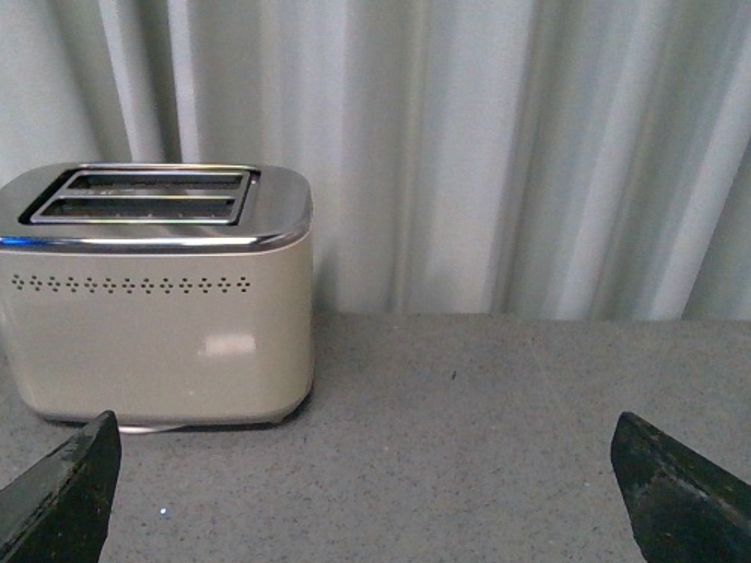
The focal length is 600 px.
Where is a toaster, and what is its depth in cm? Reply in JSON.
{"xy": [148, 285], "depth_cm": 41.6}
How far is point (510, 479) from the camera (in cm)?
45.5
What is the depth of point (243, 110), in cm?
60.4
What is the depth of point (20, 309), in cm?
43.3
